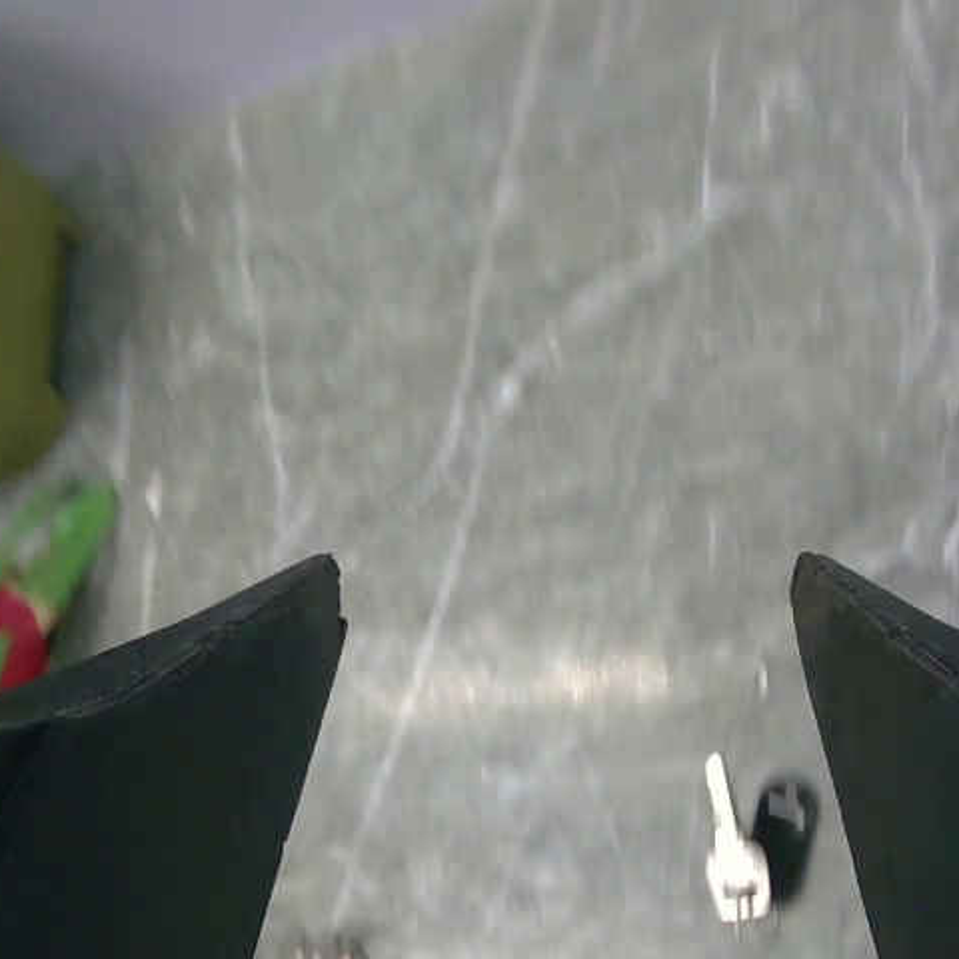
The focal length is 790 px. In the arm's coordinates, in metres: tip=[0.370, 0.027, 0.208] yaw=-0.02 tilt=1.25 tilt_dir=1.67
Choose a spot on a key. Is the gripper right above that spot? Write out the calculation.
Key: at (734, 850)
Going straight down, the gripper lands at: (753, 677)
Error right in the picture ~ -0.012 m
Error up in the picture ~ -0.064 m
Picture right, in the arm's axes = (cos(yaw), sin(yaw)) = (cos(-0.02), sin(-0.02)) = (1.000, -0.020)
Picture up, in the arm's axes = (-sin(yaw), cos(yaw)) = (0.020, 1.000)
Move = error right * picture right + error up * picture up = -0.012 * (1.000, -0.020) + (-0.064) * (0.020, 1.000) = (-0.013, -0.064) m
Target = tip + move = (0.370, 0.027) + (-0.013, -0.064) = (0.357, -0.037) m
Distance to move = sqrt((-0.013)**2 + (-0.064)**2) = 0.065 m
Lined up (within 0.02 m)? 0.065 >= 0.02, so no
